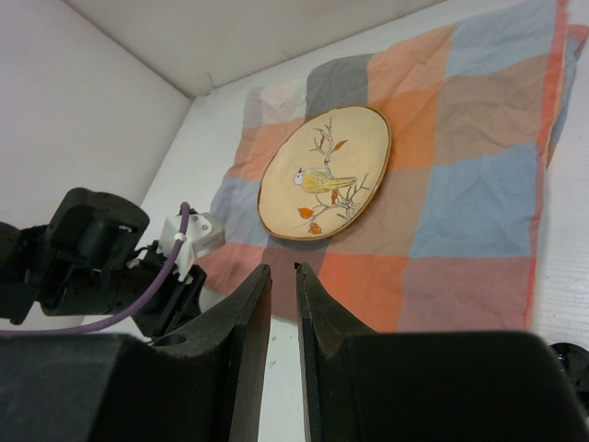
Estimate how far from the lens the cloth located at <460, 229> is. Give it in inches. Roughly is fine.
12 in
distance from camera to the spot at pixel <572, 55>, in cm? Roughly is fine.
33 cm
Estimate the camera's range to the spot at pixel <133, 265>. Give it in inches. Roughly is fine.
15 in
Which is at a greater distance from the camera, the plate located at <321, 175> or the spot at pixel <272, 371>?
The plate located at <321, 175>
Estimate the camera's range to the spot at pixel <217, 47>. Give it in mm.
734 mm
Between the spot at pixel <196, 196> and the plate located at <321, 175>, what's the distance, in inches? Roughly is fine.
12 in
